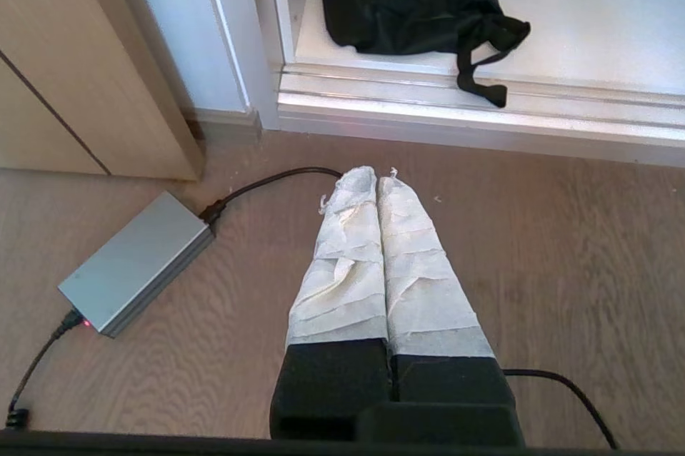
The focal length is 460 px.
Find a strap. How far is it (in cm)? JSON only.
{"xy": [500, 30], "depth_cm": 80.3}
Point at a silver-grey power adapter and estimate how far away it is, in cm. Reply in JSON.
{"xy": [116, 283], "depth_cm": 69.3}
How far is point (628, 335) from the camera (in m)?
0.70
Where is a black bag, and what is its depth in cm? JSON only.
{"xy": [411, 1], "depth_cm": 81.0}
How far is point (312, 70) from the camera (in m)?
0.84
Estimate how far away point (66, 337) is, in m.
0.71
